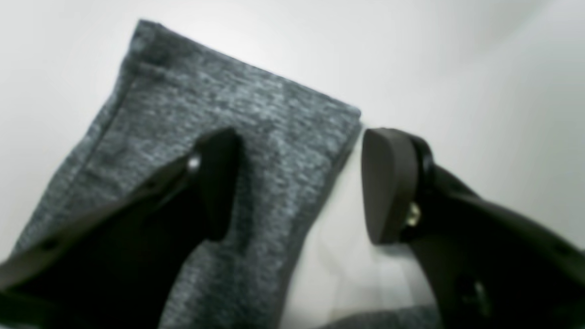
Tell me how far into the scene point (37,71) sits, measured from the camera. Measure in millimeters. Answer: Approx. 130 mm
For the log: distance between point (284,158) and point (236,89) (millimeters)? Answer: Approx. 39 mm
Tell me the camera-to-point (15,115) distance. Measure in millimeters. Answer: Approx. 129 mm
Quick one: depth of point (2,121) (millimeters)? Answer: Approx. 129 mm
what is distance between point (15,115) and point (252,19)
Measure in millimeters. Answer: Approx. 120 mm
